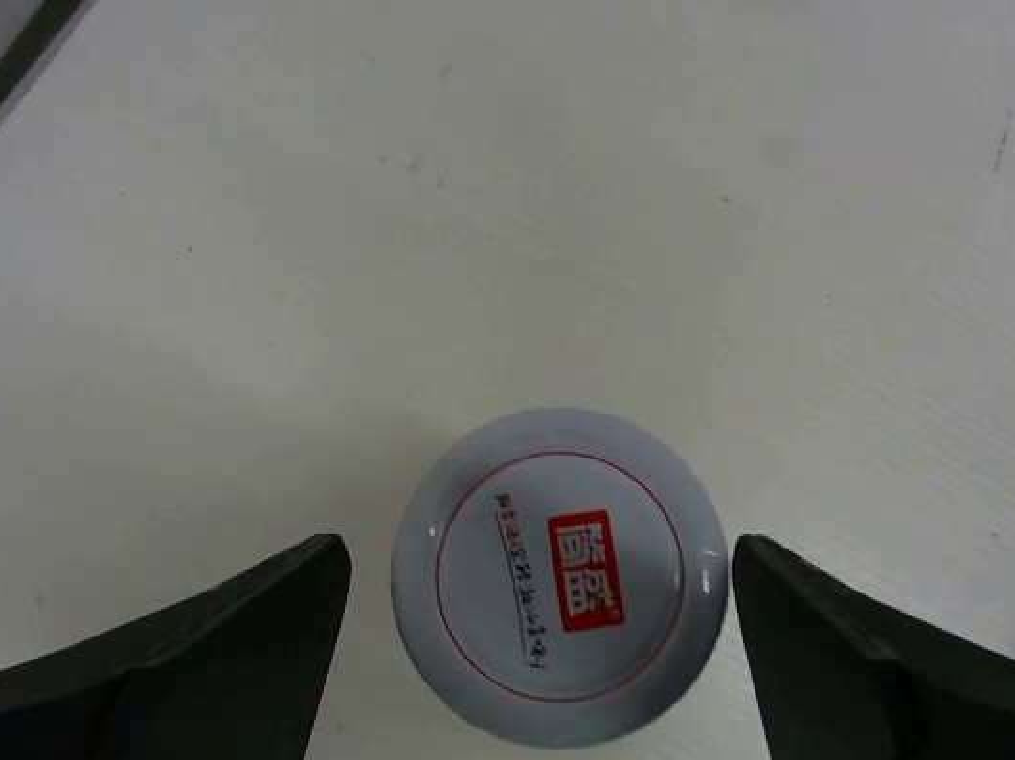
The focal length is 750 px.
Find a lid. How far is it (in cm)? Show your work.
Location: (560, 556)
Edges: (560, 410), (560, 745)
Size in pixels = 745 − 410 = 335 px
Physical size ≈ 6.0 cm
Distance from the camera = focal length × physical size ÷ size in pixels = 750 × 6.0 ÷ 335 = 13.4 cm
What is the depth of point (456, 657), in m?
0.131
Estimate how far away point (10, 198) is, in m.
0.241
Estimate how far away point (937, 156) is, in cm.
25.3
